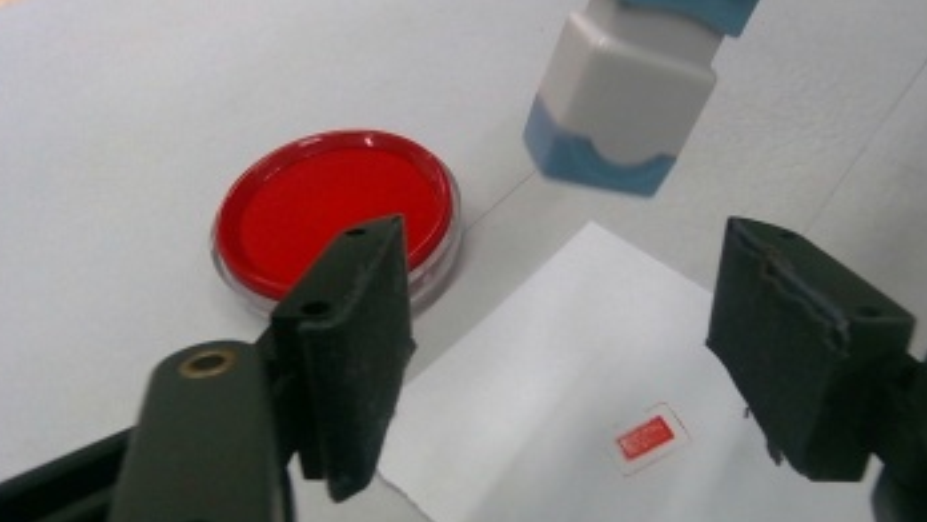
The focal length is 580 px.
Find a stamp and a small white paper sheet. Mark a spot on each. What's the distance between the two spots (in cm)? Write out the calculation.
Stamp: at (624, 94), depth: about 9.3 cm
Small white paper sheet: at (587, 462), depth: about 15.0 cm
Difference in the image plane: about 7.4 cm
Depth difference = 15.0 - 9.3 = 5.7 cm
Straight-line distance = sqrt(difference in the image plane^2 + depth difference^2) = sqrt(7.4^2 + 5.7^2) = 9.3 cm
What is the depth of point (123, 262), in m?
0.193
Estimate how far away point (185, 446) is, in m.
0.062
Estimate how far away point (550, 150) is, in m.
0.099
